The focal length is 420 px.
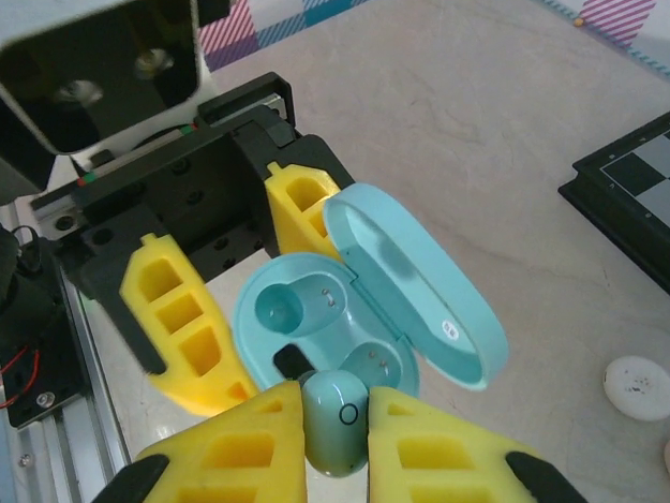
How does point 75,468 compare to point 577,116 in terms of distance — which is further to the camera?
point 577,116

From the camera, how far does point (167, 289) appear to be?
12.3cm

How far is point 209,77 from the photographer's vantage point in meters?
0.142

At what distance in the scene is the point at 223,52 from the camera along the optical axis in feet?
2.131

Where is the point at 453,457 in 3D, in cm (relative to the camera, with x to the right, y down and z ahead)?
(2.0, 3.4, 7.0)

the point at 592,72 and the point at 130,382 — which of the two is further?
the point at 592,72

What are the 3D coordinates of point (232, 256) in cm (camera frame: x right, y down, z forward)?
(-4.3, 0.2, 17.7)

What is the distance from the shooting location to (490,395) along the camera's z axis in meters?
0.352

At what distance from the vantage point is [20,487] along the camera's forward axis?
345 mm

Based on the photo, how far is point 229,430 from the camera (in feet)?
0.233

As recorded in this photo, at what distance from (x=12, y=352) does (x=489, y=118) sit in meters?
0.563

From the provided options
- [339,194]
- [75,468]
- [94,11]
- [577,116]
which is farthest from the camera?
[577,116]

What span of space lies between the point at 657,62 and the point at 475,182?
12.54 inches

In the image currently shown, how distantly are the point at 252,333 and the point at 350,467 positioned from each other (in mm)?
43

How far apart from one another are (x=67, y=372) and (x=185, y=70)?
386mm

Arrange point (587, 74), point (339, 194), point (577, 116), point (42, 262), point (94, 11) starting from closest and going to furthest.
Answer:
1. point (94, 11)
2. point (339, 194)
3. point (42, 262)
4. point (577, 116)
5. point (587, 74)

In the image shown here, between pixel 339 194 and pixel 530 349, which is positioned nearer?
pixel 339 194

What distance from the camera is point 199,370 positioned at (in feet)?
0.376

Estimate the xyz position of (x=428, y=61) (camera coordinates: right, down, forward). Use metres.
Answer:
(0.125, -0.255, 0.565)

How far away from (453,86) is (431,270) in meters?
0.515

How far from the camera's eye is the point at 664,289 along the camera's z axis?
382 mm

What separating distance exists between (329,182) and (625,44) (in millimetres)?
632

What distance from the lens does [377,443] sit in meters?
0.067
